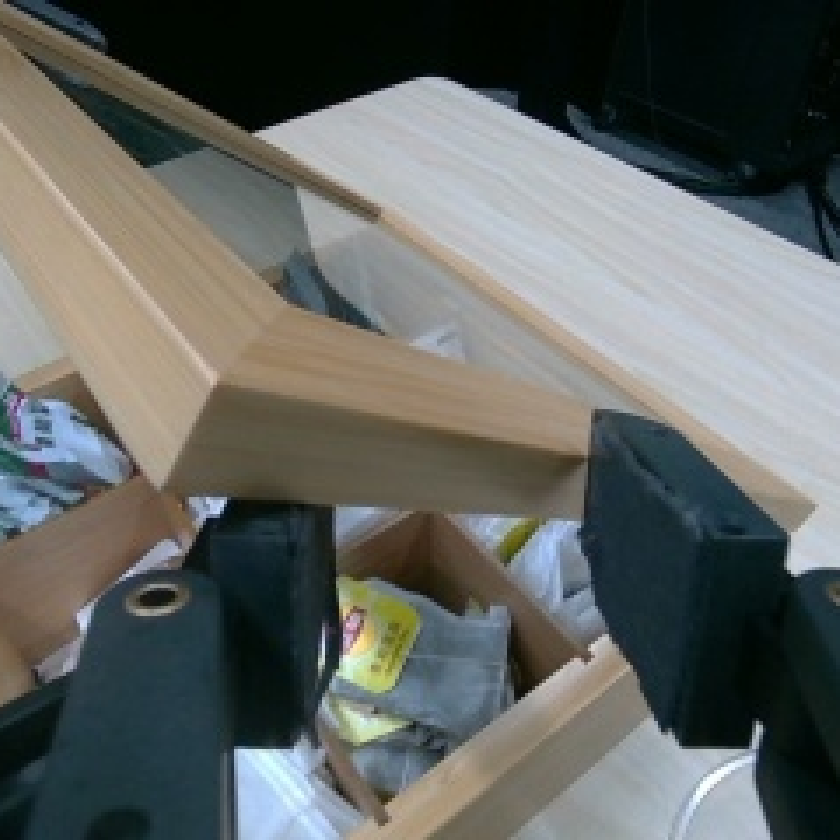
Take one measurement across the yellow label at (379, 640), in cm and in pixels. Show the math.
Physical size ≈ 2.9 cm
Edge pixels: (379, 593), (379, 691)
Size in pixels = 691 - 593 = 98 px
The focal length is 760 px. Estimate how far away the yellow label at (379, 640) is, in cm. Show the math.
Distance = focal length × physical size / size in pixels = 760 × 2.9 / 98 = 22.5 cm
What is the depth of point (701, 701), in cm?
7.4
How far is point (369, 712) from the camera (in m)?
0.224
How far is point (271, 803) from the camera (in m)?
0.199
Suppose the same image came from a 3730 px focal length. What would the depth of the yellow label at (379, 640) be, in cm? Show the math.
Distance = focal length × physical size / size in pixels = 3730 × 2.9 / 98 = 110.4 cm
